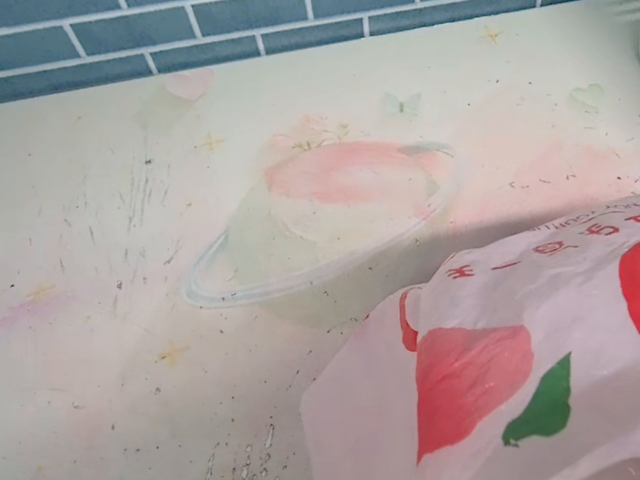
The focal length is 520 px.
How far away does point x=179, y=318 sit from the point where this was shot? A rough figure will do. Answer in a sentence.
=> Point x=179, y=318 has a depth from the camera of 18 inches.
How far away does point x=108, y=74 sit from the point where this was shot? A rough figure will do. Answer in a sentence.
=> Point x=108, y=74 has a depth from the camera of 26 inches.
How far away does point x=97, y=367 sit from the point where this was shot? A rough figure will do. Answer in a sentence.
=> Point x=97, y=367 has a depth from the camera of 17 inches.
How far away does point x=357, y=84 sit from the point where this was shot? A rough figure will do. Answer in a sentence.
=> Point x=357, y=84 has a depth from the camera of 22 inches.
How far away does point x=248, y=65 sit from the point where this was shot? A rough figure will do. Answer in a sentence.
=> Point x=248, y=65 has a depth from the camera of 24 inches.
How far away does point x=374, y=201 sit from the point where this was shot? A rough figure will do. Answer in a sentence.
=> Point x=374, y=201 has a depth from the camera of 19 inches.
